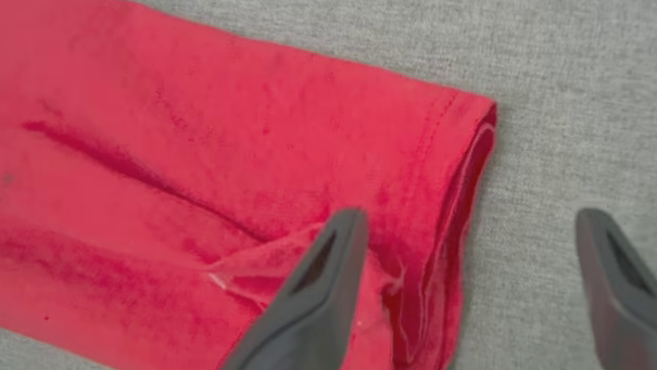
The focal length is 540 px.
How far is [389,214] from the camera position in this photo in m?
0.161

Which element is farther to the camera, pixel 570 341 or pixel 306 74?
pixel 306 74

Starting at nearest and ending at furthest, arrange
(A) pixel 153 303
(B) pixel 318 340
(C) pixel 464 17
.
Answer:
1. (B) pixel 318 340
2. (C) pixel 464 17
3. (A) pixel 153 303

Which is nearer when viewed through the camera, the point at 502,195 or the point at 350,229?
the point at 350,229

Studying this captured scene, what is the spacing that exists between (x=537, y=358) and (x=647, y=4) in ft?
0.378

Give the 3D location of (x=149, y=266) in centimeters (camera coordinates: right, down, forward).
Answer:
(-6.1, 2.8, 20.4)

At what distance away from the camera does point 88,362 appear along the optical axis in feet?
0.769

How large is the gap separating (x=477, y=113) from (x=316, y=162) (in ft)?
0.178

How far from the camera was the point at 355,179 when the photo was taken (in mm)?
168

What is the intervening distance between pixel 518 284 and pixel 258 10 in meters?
0.134

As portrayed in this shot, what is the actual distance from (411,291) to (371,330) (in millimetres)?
16

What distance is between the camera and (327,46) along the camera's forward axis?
19.0 cm

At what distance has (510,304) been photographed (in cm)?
15.5

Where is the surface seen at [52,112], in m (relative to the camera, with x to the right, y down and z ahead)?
(-0.098, -0.027, 0.222)

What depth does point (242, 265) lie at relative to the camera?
0.175 meters

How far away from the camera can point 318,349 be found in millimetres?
81

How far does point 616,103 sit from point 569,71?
0.018 m

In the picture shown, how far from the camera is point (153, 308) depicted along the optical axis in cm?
20.2

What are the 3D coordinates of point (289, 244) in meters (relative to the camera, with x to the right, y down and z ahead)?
(-0.011, 0.018, 0.168)

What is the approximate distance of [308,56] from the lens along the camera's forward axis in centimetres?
18.5

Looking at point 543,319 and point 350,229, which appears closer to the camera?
point 350,229

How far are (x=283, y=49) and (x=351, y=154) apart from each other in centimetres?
4.7

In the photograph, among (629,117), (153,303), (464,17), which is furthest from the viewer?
(153,303)
